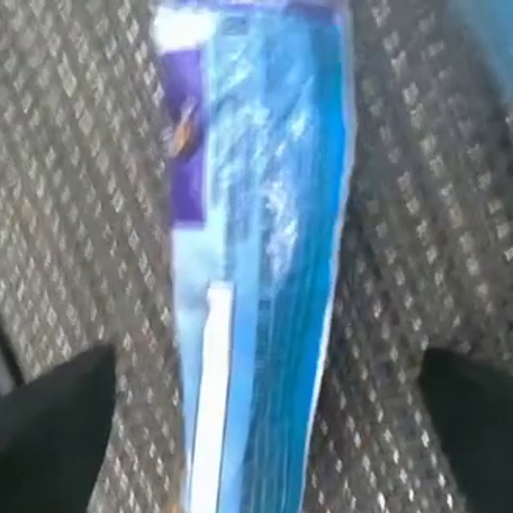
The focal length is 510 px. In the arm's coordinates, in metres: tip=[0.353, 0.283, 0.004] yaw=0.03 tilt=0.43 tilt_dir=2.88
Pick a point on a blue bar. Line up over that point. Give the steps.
Blue bar: at (252, 235)
Going straight down, the gripper lands at: (276, 364)
Gap right in the image ≈ 0.000 m
Gap up in the image ≈ 0.030 m
Image right, in the arm's axes = (cos(yaw), sin(yaw)) = (cos(0.03), sin(0.03)) = (1.000, 0.030)
Image up, in the arm's axes = (-sin(yaw), cos(yaw)) = (-0.030, 1.000)
Move = gap right · image right + gap up · image up = 0.000 · (1.000, 0.030) + 0.030 · (-0.030, 1.000) = (-0.001, 0.030) m
Goal = tip + move = (0.353, 0.283) + (-0.001, 0.030) = (0.352, 0.313) m
Distance to move = √((-0.001)² + 0.030²) = 0.030 m
Already lined up (within 0.02 m)? 0.030 ≥ 0.02, so no
